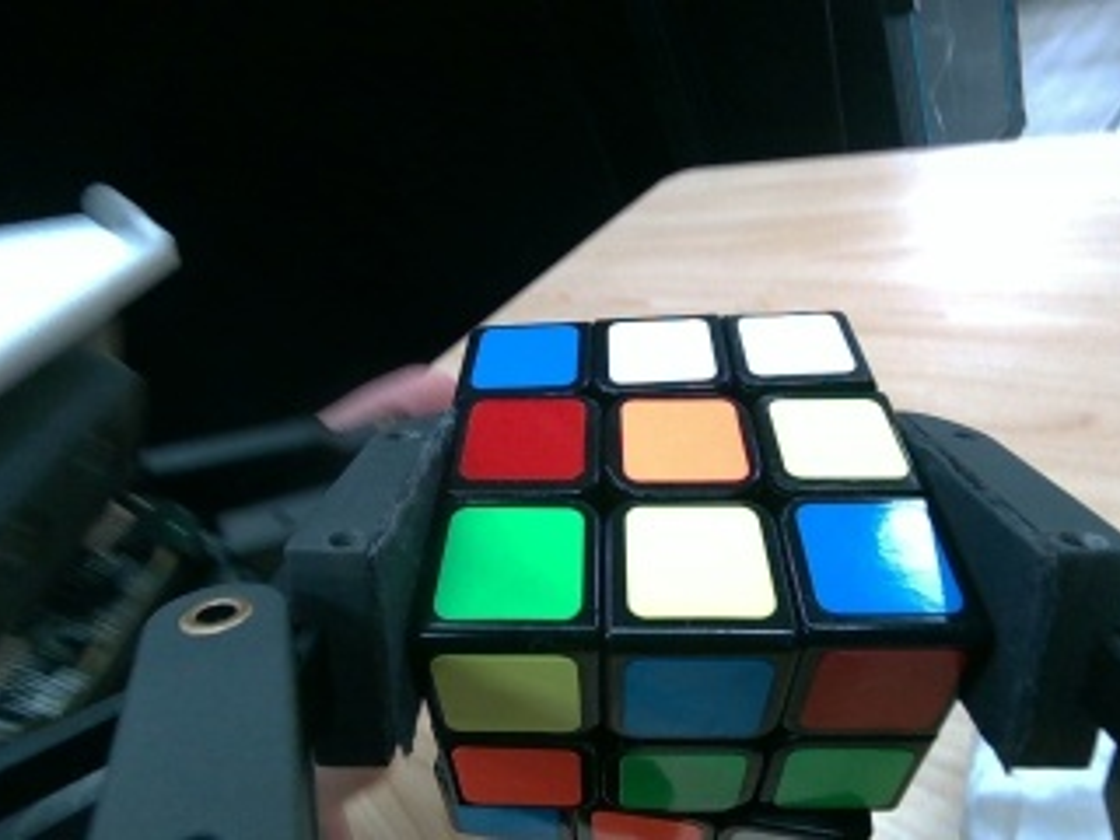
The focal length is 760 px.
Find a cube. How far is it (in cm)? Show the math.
Location: (684, 526)
Endpoints: (425, 574), (960, 574)
Apparent size = 960 − 425 = 535 px
Physical size ≈ 5.6 cm
Depth = focal length × physical size / apparent size = 760 × 5.6 / 535 = 8.0 cm
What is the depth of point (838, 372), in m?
0.10
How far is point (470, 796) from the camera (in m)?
0.09
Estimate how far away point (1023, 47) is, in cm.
242.9
